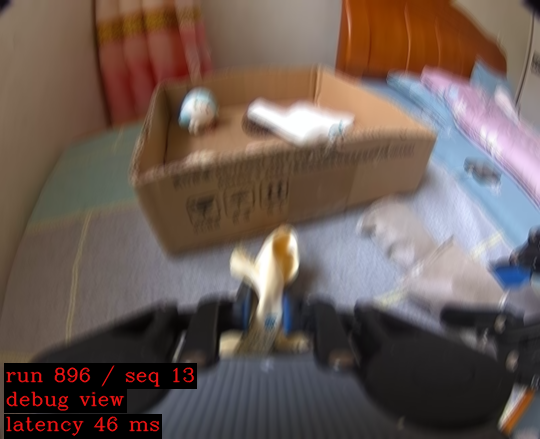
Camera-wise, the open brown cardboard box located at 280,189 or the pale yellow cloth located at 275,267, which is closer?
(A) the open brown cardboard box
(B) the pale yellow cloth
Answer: (B) the pale yellow cloth
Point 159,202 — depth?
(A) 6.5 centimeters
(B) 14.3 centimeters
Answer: (B) 14.3 centimeters
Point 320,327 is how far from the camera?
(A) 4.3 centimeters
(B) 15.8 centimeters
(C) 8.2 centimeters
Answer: (C) 8.2 centimeters
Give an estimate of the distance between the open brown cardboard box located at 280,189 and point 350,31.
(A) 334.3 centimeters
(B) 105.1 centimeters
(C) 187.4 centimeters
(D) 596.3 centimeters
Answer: (B) 105.1 centimeters
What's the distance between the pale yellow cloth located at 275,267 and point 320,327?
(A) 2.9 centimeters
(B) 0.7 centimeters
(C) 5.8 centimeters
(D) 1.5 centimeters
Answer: (C) 5.8 centimeters
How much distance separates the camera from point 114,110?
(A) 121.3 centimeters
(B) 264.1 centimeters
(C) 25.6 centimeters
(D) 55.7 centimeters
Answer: (D) 55.7 centimeters
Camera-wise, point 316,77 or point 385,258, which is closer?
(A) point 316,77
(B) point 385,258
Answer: (B) point 385,258
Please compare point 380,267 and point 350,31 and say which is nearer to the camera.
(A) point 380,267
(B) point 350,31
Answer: (A) point 380,267
